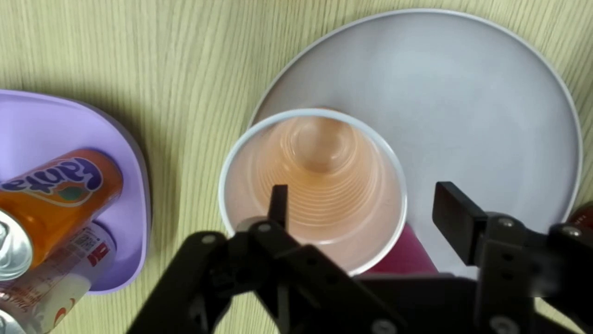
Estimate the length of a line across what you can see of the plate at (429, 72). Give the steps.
Actual size ≈ 24.4 cm
Edge pixels: (327, 34), (564, 220)
Size in pixels = sqrt((564 - 327)^2 + (220 - 34)^2) = 301 px
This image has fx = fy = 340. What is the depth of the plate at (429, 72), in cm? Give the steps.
Distance from the camera = focal length * actual size / size in pixels = 340 * 24.4 / 301 = 27.6 cm
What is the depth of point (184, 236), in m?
0.323
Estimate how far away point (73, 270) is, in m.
0.277
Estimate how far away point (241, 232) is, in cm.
12.6
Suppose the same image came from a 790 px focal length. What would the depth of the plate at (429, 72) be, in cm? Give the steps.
Distance from the camera = focal length * actual size / size in pixels = 790 * 24.4 / 301 = 64.0 cm
